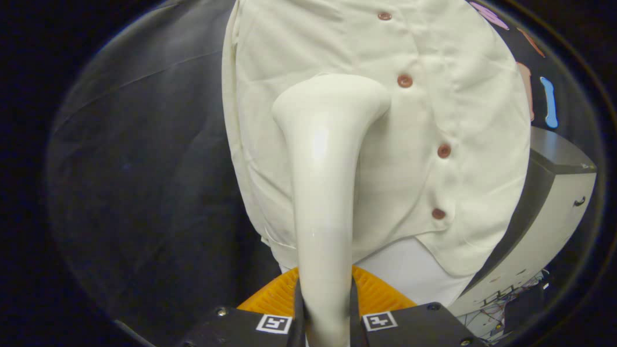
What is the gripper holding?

A smooth white object with a flared end

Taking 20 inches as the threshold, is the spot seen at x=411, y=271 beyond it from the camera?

no

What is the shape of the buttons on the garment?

Round

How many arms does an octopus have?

Eight

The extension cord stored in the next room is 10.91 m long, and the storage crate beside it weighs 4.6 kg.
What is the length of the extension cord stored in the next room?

10.91 m

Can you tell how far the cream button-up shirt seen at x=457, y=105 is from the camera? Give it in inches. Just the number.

5.2

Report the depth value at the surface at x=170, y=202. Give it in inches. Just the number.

12.1

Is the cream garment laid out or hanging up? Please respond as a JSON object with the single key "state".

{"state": "laid out"}

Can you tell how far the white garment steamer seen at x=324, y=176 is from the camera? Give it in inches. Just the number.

4.0

